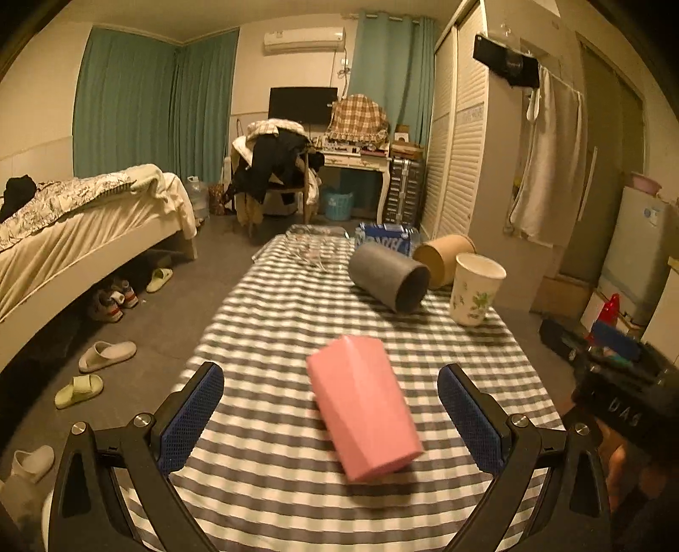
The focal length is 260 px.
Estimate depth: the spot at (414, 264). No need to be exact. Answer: 12in
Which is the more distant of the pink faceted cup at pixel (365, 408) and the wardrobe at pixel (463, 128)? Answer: The wardrobe
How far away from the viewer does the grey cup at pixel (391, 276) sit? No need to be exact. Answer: 12in
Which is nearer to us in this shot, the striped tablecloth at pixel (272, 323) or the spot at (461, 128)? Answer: The striped tablecloth at pixel (272, 323)
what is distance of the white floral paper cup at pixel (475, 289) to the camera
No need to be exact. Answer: 11in
